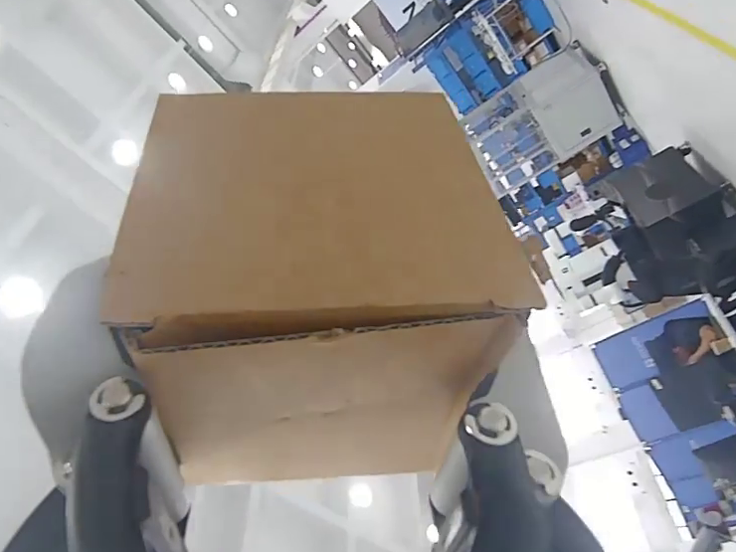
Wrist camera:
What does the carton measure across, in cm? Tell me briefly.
The width across the carton works out to 8.2 cm.
